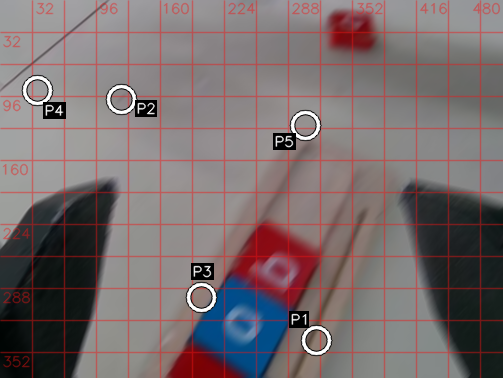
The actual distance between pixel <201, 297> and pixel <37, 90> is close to 15.5cm.
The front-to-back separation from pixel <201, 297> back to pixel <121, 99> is 5.7cm.
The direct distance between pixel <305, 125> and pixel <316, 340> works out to 11.8cm.
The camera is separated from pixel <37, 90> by 23.0cm.
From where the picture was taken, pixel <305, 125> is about 23.9cm away.
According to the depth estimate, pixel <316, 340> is 17.2cm from the camera.
